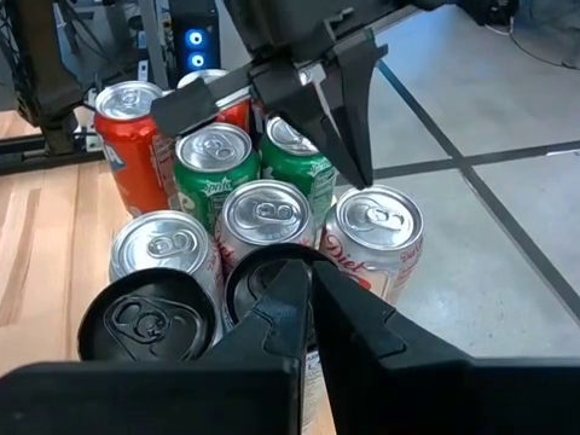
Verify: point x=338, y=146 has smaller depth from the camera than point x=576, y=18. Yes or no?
yes
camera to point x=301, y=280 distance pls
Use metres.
about 0.09 m
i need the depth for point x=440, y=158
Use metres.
about 2.05 m
